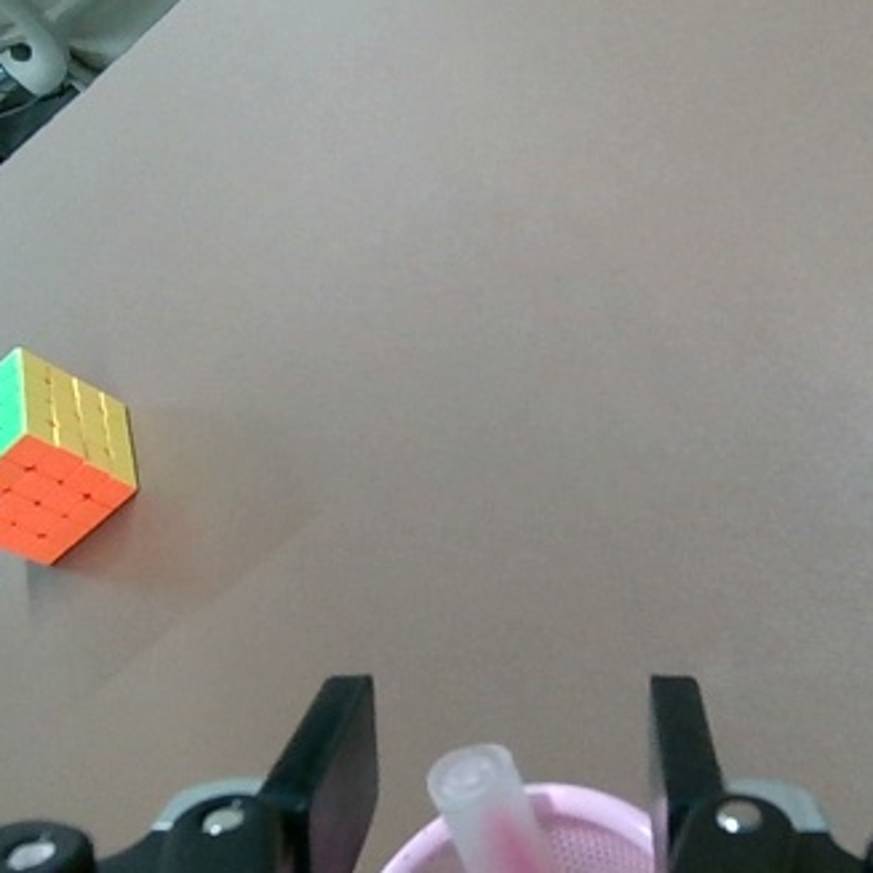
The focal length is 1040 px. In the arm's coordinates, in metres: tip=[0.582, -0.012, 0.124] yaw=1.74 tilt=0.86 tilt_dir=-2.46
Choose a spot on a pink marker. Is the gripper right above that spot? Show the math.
Pink marker: pixel (479, 799)
Spot straight below the gripper: (590, 812)
Offset right in the picture: about -0.007 m
Offset up in the picture: about -0.002 m
Picture right, in the arm's axes = (cos(yaw), sin(yaw)) = (cos(1.74), sin(1.74)) = (-0.168, 0.986)
Picture up, in the arm's axes = (-sin(yaw), cos(yaw)) = (-0.986, -0.168)
Move = offset right * picture right + offset up * picture up = -0.007 * (-0.168, 0.986) + (-0.002) * (-0.986, -0.168) = (0.003, -0.007) m
Goal = tip + move = (0.582, -0.012) + (0.003, -0.007) = (0.585, -0.019) m
Distance to move = sqrt(0.003^2 + (-0.007)^2) = 0.008 m
Lined up (within 0.02 m)? 0.008 < 0.02, so yes
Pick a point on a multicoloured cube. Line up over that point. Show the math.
Multicoloured cube: pixel (28, 468)
Spot straight below the gripper: (590, 812)
Offset right in the picture: about -0.287 m
Offset up in the picture: about 0.183 m
Picture right, in the arm's axes = (cos(yaw), sin(yaw)) = (cos(1.74), sin(1.74)) = (-0.168, 0.986)
Picture up, in the arm's axes = (-sin(yaw), cos(yaw)) = (-0.986, -0.168)
Move = offset right * picture right + offset up * picture up = -0.287 * (-0.168, 0.986) + 0.183 * (-0.986, -0.168) = (-0.132, -0.314) m
Goal = tip + move = (0.582, -0.012) + (-0.132, -0.314) = (0.450, -0.326) m
Distance to move = sqrt((-0.132)^2 + (-0.314)^2) = 0.341 m
Lined up to begin with (within 0.02 m)? 0.341 >= 0.02, so no
